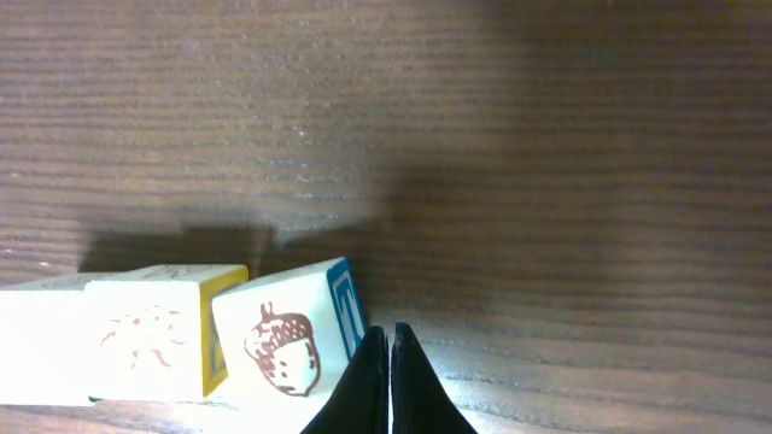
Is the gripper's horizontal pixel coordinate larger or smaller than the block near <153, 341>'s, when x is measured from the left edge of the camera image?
Larger.
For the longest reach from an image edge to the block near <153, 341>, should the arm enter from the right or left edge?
Right.
